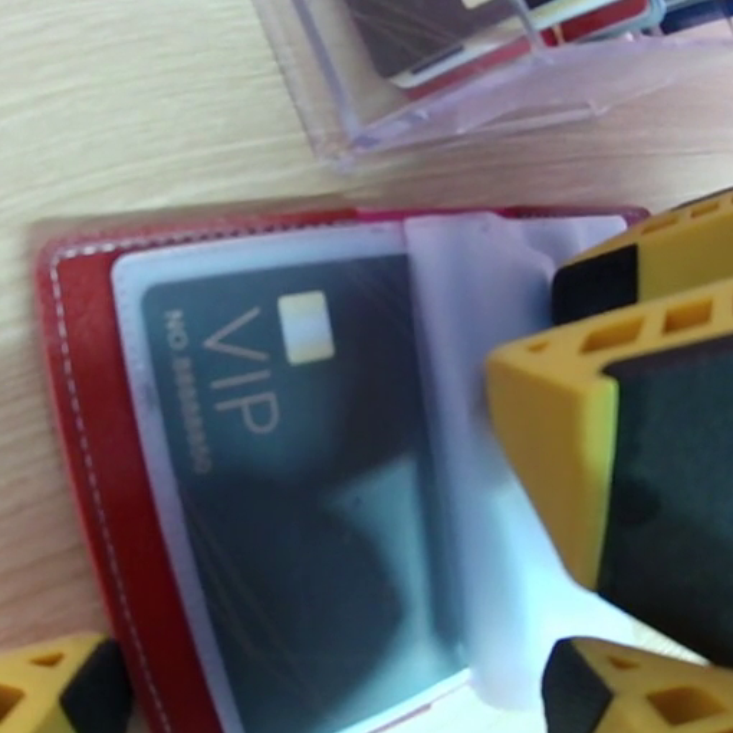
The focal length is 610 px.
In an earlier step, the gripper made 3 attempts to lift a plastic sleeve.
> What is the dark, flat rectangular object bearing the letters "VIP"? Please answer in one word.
Card
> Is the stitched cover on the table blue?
No, it is red.
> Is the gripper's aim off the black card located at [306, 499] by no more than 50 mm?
yep
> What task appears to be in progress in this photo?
Handling cards in a holder
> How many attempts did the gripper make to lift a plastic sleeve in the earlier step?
3 attempts
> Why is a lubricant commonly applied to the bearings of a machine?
A lubricant reduces friction and wear between the moving parts.
